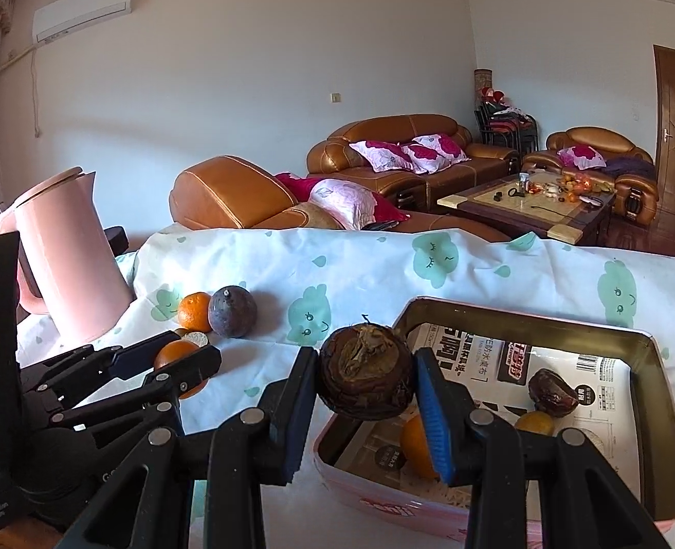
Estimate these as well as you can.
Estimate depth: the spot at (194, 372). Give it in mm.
156mm from the camera.
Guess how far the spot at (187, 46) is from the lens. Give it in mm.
1706mm or so.
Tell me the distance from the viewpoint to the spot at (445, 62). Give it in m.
Depth: 3.210m.
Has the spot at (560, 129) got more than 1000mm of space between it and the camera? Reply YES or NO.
YES
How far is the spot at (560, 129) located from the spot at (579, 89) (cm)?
Around 66.3cm.
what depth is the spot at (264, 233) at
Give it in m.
Approximately 0.355m.
